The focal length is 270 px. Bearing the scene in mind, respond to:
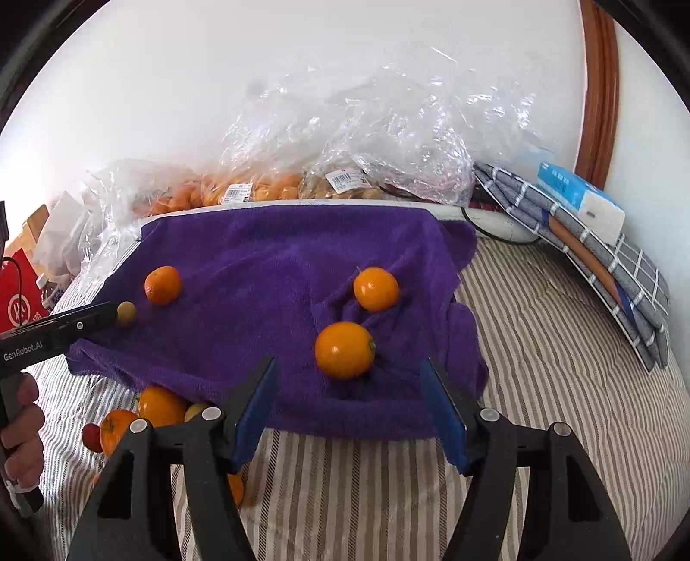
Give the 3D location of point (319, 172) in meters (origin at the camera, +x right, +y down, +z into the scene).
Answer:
(-0.039, -0.155, 0.315)

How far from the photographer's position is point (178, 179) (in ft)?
1.177

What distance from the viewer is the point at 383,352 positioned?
16.4cm

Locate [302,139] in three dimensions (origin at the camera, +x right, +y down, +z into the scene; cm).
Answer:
(-7.0, -22.7, 34.0)

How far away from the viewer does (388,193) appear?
12.93 inches

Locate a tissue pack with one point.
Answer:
(579, 200)

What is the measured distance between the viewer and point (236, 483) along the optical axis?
10.1 cm

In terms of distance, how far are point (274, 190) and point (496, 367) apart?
318mm

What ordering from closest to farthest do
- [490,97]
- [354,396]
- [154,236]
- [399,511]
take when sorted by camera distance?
[399,511], [354,396], [490,97], [154,236]

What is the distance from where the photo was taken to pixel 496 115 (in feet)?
0.572

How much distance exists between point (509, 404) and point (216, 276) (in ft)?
0.874

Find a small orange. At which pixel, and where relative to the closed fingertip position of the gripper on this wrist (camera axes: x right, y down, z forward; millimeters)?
[343,351], offset (-4, -5, 13)

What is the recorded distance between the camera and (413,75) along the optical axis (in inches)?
8.85

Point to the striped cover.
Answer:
(560,345)

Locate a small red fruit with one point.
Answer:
(91, 436)

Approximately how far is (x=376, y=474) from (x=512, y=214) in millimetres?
288

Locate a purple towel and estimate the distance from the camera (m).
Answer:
(280, 258), 0.246 m

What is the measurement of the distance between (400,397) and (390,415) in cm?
3.2

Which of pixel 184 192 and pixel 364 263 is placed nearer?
pixel 364 263

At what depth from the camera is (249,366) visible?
166mm

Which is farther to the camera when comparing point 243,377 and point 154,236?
point 154,236

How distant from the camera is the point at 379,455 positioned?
0.419 feet
